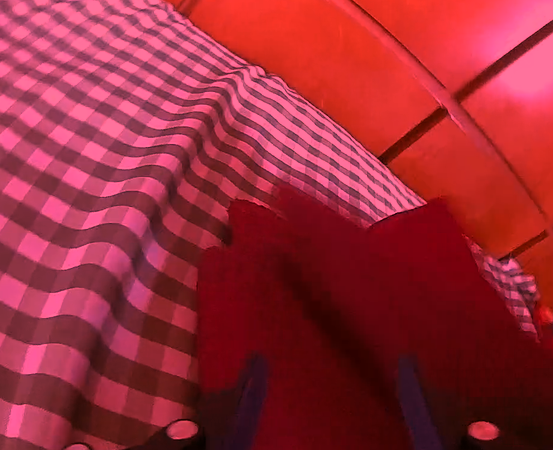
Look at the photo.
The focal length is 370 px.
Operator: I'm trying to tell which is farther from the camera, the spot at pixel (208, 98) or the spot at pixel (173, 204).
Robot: The spot at pixel (208, 98).
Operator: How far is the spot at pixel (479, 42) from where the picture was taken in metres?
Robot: 0.431 m.
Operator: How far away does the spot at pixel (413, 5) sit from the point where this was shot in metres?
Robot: 0.418 m.
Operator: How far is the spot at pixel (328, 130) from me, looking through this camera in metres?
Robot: 0.455 m.
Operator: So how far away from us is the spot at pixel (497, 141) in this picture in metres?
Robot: 0.534 m.
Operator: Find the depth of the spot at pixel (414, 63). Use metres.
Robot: 0.478 m.
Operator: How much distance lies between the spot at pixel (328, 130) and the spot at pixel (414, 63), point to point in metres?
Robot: 0.177 m.
